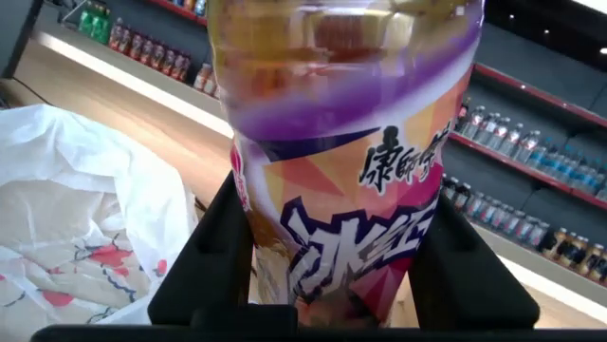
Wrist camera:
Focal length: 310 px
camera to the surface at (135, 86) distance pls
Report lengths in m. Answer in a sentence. That's 0.454 meters.
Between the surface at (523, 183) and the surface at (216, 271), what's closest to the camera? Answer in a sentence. The surface at (216, 271) is nearer the lens.
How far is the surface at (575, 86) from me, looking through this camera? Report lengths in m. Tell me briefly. Estimated at 1.708 meters.
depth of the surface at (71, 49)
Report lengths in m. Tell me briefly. Approximately 0.466 meters.
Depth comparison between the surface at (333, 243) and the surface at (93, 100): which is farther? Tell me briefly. the surface at (93, 100)
